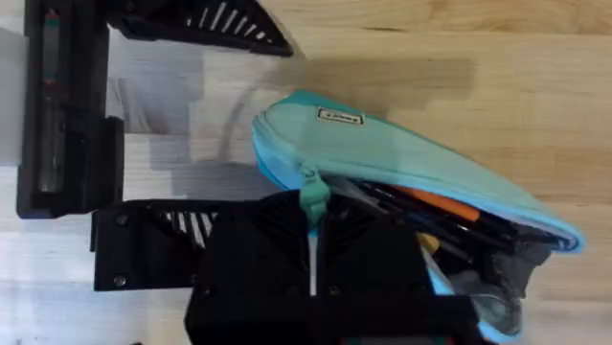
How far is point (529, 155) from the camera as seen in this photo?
292 millimetres

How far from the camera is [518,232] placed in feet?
0.87

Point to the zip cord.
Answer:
[313,195]

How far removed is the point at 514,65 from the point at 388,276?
0.777 feet

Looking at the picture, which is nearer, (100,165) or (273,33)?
(100,165)

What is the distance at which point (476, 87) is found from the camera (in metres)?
0.28

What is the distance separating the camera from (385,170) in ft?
0.66

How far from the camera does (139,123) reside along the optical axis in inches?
11.55

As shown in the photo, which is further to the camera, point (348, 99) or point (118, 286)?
point (348, 99)

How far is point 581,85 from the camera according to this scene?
282 mm

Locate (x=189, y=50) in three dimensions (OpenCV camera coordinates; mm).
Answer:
(-94, -99, 283)

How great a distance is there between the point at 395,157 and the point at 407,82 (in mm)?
105

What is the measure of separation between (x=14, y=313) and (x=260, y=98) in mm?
298

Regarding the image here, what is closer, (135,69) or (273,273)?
(273,273)

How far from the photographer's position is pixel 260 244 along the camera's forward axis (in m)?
0.16

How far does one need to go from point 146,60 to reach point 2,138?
16.4 centimetres

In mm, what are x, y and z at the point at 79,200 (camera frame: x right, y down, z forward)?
(-105, 13, 164)

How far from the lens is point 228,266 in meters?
0.14
